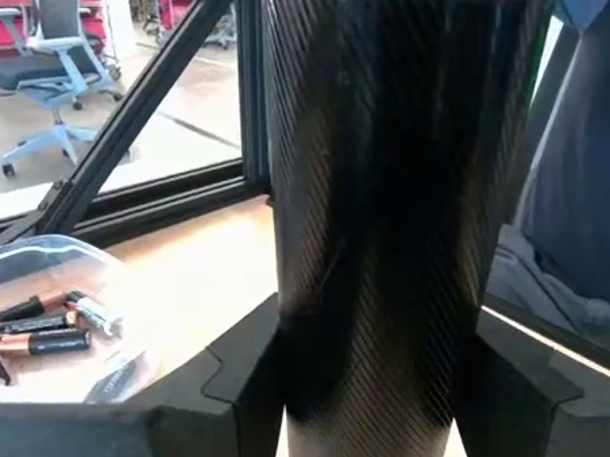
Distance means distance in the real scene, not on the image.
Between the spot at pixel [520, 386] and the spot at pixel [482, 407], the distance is 0.6 inches.
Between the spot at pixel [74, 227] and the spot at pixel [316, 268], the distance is 13.0 inches.
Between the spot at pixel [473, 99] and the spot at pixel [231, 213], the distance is 15.5 inches.
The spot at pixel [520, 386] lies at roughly 2.6 inches from the camera.
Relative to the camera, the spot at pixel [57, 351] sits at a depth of 10.5 inches.
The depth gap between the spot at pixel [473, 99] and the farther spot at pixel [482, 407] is 0.9 inches.
